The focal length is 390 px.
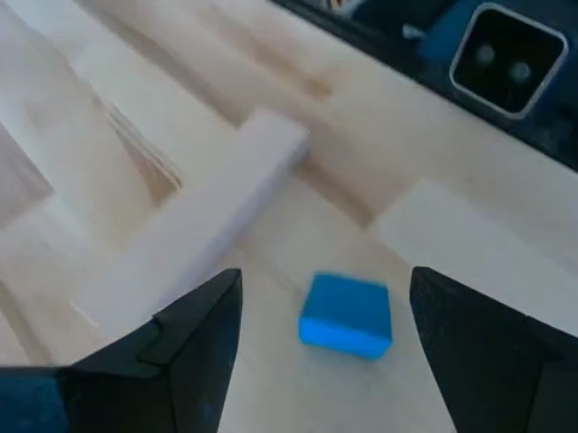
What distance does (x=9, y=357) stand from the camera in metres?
0.152

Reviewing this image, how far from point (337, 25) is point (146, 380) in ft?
0.841

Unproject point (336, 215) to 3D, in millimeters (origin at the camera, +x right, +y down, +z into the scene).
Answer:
(22, 0, 179)

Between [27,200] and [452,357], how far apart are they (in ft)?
0.666

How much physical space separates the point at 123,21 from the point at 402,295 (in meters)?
0.265

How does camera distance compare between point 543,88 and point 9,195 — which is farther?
point 9,195

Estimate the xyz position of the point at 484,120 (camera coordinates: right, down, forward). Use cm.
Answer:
(10.4, -5.1, 20.4)

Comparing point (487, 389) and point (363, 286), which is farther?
point (363, 286)

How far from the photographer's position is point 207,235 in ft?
0.531

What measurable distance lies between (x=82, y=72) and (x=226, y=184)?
0.148 metres

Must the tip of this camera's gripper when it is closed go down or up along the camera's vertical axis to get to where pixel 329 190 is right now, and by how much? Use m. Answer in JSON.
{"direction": "up", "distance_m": 0.032}

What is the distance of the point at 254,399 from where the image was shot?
0.139 meters

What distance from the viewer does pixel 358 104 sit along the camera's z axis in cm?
21.8

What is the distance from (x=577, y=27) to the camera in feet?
0.512

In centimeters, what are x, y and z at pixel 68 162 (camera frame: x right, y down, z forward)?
(-11.6, -2.8, 20.7)

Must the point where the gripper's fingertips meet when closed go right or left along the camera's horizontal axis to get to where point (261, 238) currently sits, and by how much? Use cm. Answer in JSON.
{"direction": "left", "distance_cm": 2.4}

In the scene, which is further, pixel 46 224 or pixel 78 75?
pixel 78 75

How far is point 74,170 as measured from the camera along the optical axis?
20.3cm

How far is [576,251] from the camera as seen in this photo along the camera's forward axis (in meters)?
0.162

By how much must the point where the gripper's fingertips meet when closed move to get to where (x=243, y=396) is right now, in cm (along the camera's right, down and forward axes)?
(-2.9, 4.5, 3.1)

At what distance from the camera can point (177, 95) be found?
0.756 ft

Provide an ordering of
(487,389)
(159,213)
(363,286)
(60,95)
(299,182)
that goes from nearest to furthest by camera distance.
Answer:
(487,389)
(363,286)
(159,213)
(299,182)
(60,95)

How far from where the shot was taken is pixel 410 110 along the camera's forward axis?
0.213m

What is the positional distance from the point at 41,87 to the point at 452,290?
0.864 feet

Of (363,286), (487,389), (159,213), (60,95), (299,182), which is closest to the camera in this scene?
(487,389)

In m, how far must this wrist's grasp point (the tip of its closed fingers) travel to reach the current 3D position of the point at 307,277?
0.055

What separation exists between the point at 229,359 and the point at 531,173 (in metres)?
0.170
